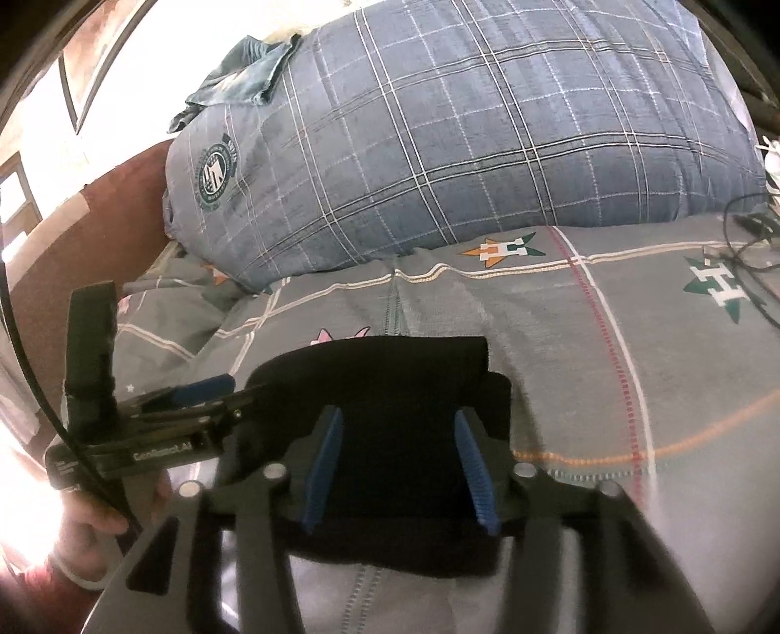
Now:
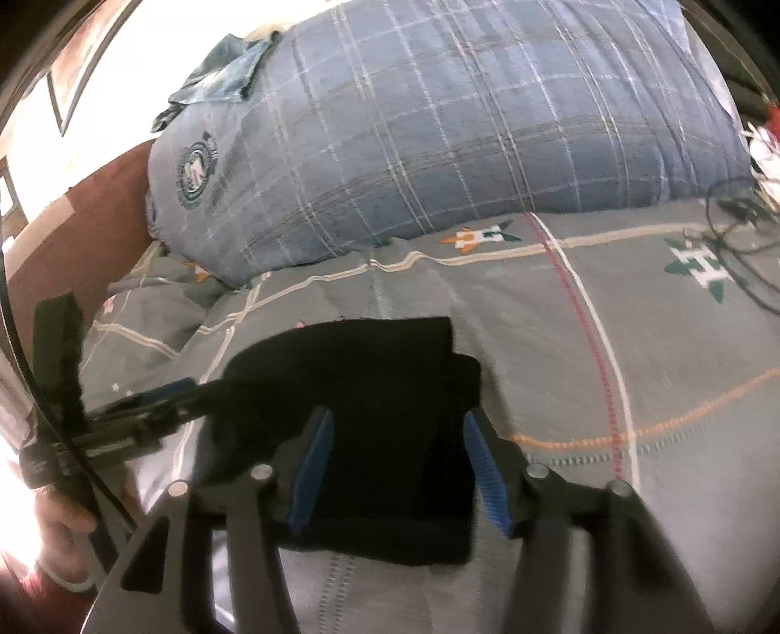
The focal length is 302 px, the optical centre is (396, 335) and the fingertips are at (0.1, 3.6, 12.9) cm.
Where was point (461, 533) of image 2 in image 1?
[482, 543]
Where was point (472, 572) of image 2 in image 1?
[497, 583]
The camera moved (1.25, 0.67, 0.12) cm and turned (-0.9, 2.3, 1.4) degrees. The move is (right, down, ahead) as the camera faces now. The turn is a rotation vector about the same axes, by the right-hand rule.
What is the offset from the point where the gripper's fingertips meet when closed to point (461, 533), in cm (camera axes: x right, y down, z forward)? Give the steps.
In image 1: (482, 543)
Lens distortion: too large to triangulate
Estimated depth ≈ 11.8 cm
Right of the camera ≈ 3.1 cm
Down from the camera ≈ 9.4 cm
From the fingertips = (right, down, depth) - fingertips = (3.1, 9.4, 11.8) - (0.1, 3.6, 12.9) = (3.0, 5.8, -1.1) cm
Would closing now pinch that exact spot? no
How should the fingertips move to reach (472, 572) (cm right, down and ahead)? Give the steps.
In image 1: (497, 583)
Lens distortion: too large to triangulate
Estimated depth ≈ 11.1 cm
Right of the camera ≈ 3.7 cm
Down from the camera ≈ 11.7 cm
From the fingertips = (right, down, depth) - fingertips = (3.7, 11.7, 11.1) - (0.1, 3.6, 12.9) = (3.6, 8.1, -1.8) cm
Would closing now pinch that exact spot? no
